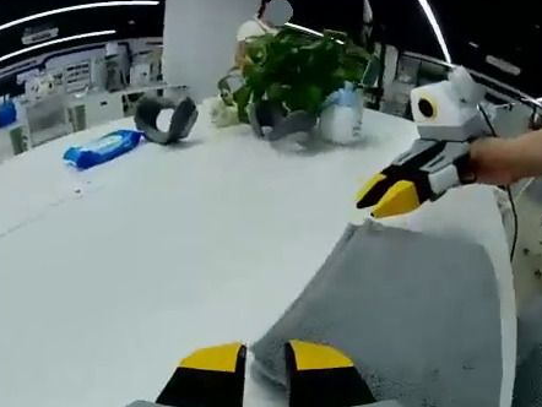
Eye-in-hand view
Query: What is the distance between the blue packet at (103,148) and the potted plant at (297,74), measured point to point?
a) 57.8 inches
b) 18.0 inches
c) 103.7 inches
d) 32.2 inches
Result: b) 18.0 inches
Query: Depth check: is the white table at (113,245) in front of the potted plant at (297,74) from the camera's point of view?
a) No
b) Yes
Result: b) Yes
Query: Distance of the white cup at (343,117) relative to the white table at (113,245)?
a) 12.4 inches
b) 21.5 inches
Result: b) 21.5 inches
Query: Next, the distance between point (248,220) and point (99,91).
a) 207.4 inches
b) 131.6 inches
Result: b) 131.6 inches
